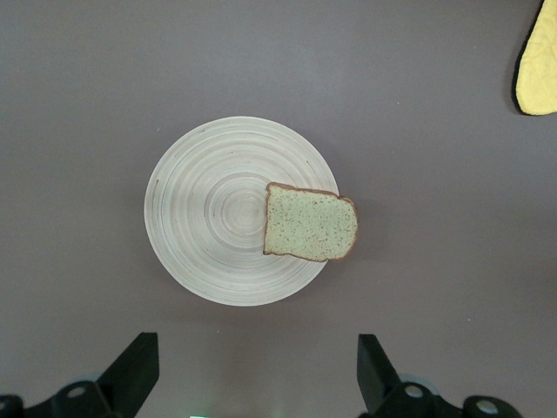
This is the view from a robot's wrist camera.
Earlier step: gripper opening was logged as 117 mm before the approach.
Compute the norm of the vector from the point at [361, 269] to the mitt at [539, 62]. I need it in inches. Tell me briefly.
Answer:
The 3D distance between the point at [361, 269] and the mitt at [539, 62] comes to 16.3 inches.
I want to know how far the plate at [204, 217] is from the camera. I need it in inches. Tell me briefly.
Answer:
In camera coordinates, the plate at [204, 217] has a depth of 21.2 inches.
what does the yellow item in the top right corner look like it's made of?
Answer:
It looks like fabric with a dark edge.
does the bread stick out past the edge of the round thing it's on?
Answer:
Yes, its right side hangs over the edge.
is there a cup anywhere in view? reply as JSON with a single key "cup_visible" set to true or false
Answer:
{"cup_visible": false}
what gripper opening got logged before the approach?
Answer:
The logged gripper opening was 117 mm.
